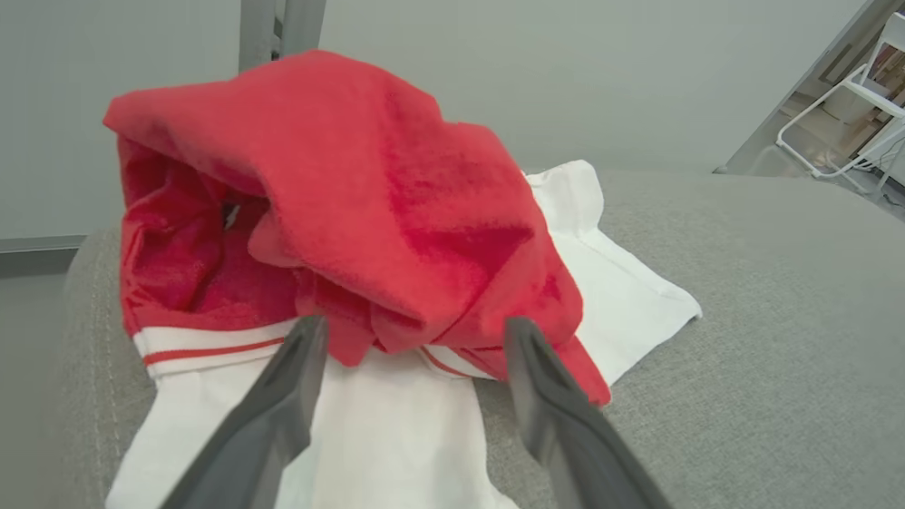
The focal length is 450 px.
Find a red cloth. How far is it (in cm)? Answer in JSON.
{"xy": [385, 237], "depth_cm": 14.8}
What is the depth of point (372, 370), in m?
0.176
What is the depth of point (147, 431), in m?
0.137
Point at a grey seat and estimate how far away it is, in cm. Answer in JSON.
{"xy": [793, 416], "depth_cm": 22.2}
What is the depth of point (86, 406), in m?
0.186
